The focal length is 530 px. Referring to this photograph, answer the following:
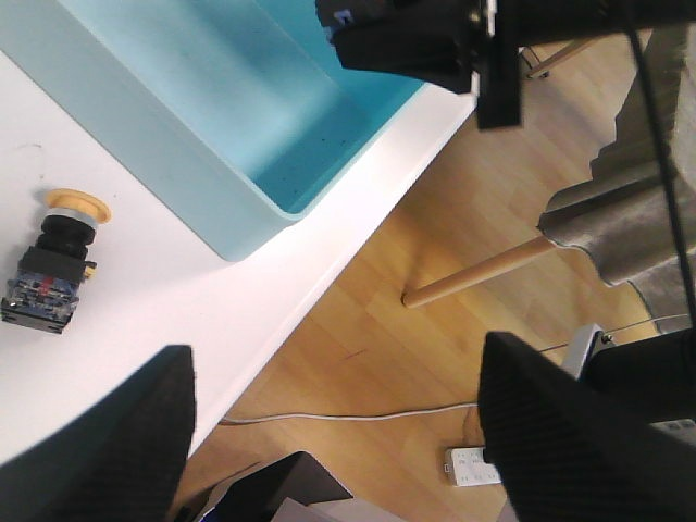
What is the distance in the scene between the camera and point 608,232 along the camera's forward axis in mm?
865

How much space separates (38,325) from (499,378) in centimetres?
28.1

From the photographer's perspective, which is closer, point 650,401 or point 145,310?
point 145,310

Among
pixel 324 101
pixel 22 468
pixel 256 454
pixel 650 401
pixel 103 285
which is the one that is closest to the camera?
pixel 22 468

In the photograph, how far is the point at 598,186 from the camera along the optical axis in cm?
86.2

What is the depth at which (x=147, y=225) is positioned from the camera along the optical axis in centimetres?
36.6

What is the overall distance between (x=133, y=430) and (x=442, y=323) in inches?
59.73

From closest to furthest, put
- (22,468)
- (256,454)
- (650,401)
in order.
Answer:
(22,468)
(650,401)
(256,454)

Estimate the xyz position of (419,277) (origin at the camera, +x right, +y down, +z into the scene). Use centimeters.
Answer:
(20.9, 12.1, 157.6)

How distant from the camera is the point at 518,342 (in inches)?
4.24

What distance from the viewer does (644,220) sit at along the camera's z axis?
2.691 ft

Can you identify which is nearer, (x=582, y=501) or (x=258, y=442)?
(x=582, y=501)

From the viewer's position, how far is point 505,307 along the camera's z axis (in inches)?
67.72

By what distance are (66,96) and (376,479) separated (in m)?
1.166

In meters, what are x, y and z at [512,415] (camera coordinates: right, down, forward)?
(0.031, 0.034, 0.100)

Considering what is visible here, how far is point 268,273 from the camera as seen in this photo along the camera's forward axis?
0.400 m

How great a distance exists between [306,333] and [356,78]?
0.907 meters

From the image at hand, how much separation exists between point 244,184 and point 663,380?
35.1cm

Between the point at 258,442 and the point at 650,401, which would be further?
the point at 258,442

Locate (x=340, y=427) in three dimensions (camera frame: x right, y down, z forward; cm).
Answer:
(-1.9, 45.4, 127.2)

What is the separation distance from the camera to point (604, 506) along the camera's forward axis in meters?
0.073

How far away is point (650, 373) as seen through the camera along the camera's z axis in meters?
0.424

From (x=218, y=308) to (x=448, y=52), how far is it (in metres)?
0.224
